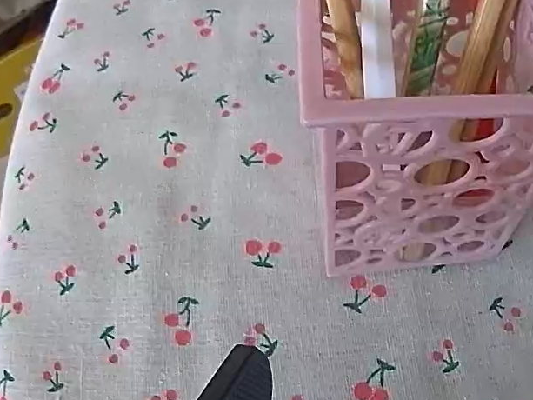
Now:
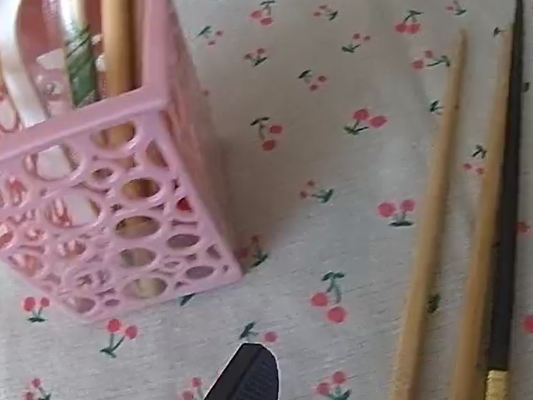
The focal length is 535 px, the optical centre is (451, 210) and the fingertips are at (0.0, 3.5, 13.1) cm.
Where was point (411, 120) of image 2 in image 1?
out of view
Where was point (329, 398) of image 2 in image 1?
out of view
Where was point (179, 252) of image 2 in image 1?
[477, 226]
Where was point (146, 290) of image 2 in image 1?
[414, 254]
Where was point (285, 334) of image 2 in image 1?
[528, 311]
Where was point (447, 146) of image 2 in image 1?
out of view
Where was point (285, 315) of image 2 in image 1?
[528, 295]
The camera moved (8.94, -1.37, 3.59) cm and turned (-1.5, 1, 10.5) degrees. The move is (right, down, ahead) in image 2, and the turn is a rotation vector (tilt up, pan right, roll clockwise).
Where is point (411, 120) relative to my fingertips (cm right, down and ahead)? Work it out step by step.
Same point in image 1: out of view, so can't triangulate
Depth ≈ 22.2 cm
Right of the camera = (x - centre x) · depth / focal length = (411 - 451) · 22.2 / 535 = -1.7 cm
Down from the camera = (y - centre y) · depth / focal length = (120 - 210) · 22.2 / 535 = -3.7 cm
From the fingertips = (right, down, depth) - fingertips = (-1.7, -3.7, 22.2) - (0.0, 3.5, 13.1) = (-1.7, -7.2, 9.1) cm
Between the fingers? no
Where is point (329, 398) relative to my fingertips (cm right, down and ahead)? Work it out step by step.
Same point in image 1: out of view, so can't triangulate
Depth ≈ 16.3 cm
Right of the camera ≈ -4.0 cm
Down from the camera ≈ 6.1 cm
From the fingertips = (right, down, depth) - fingertips = (-4.0, 6.1, 16.3) - (0.0, 3.5, 13.1) = (-4.0, 2.6, 3.2) cm
Between the fingers? no
